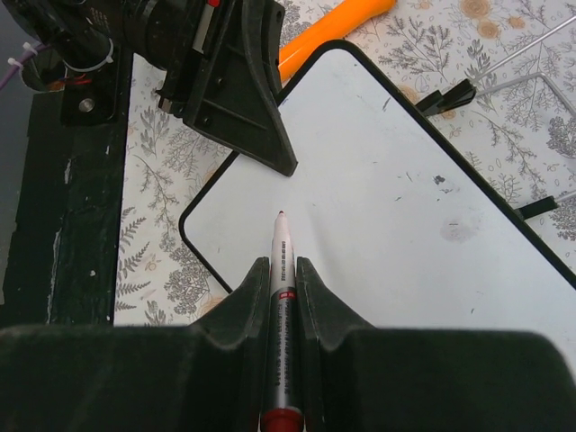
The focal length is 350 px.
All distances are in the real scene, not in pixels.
The segment joining the spot at x=370, y=108 and the spot at x=434, y=321 has a length of 5.9 in.
The spot at x=431, y=96 is at a depth of 15.2 in.
The spot at x=493, y=22 lies at a distance from the spot at x=194, y=175 of about 17.0 in.
The z-distance from the camera to the spot at x=370, y=108 is 9.0 in.
